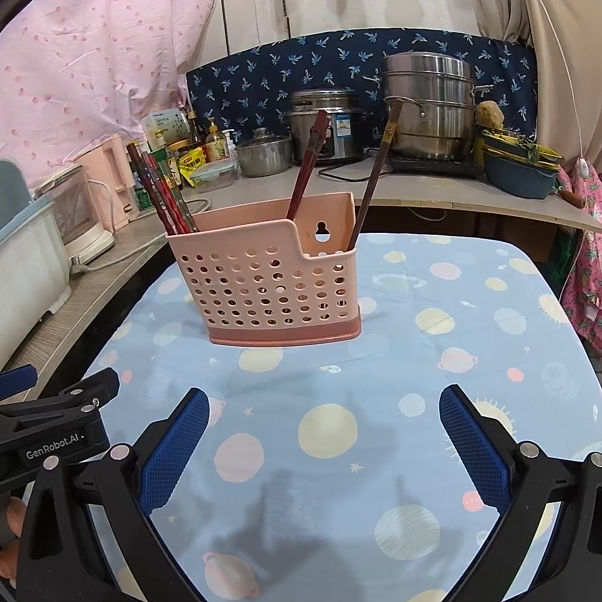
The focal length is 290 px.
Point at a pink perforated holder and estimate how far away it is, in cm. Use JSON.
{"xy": [265, 281], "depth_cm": 26.9}
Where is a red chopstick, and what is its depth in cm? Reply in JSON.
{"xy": [316, 141], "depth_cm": 22.3}
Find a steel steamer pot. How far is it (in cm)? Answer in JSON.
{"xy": [437, 88], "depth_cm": 53.1}
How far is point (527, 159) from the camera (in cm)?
48.8
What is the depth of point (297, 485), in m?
0.20
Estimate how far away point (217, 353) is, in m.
0.32
